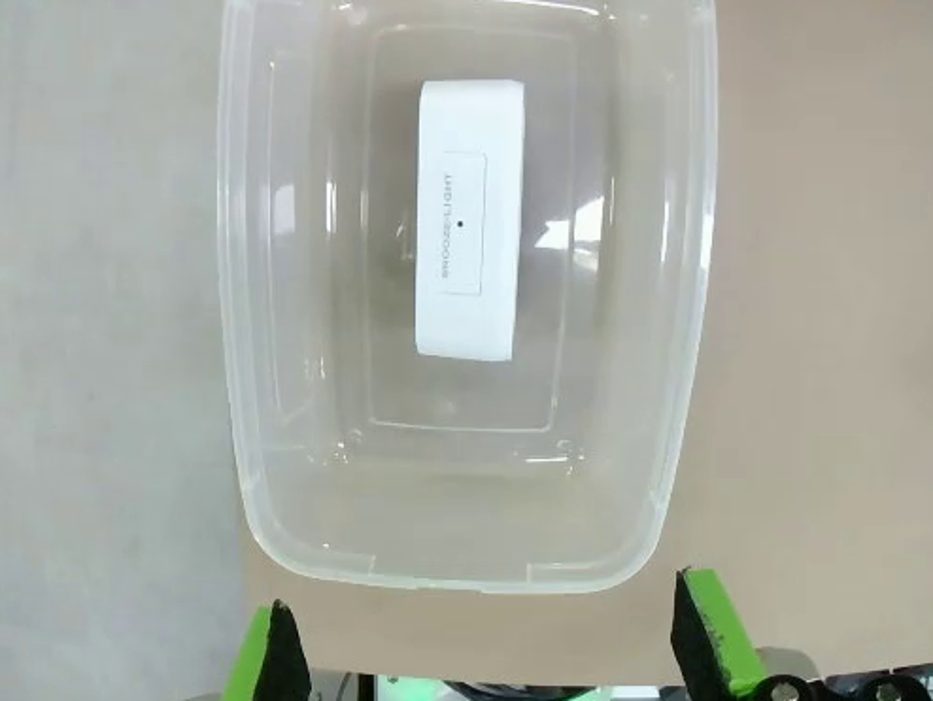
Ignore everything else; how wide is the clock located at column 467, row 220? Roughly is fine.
48 millimeters

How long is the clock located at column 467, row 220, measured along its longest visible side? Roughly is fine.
134 millimeters

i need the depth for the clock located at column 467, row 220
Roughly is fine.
307 millimeters

